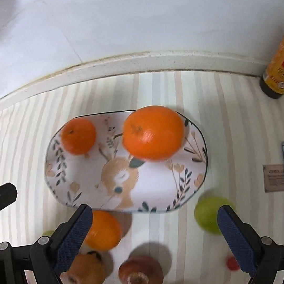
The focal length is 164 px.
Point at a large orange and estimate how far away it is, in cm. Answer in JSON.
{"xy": [153, 133], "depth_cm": 19.5}
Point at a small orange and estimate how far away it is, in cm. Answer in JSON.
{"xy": [78, 136], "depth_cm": 23.0}
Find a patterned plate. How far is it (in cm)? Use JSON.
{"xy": [71, 190], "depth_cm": 25.5}
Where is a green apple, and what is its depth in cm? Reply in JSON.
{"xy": [209, 214], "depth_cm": 19.7}
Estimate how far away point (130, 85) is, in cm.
30.4
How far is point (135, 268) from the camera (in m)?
0.181
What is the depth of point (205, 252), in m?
0.222
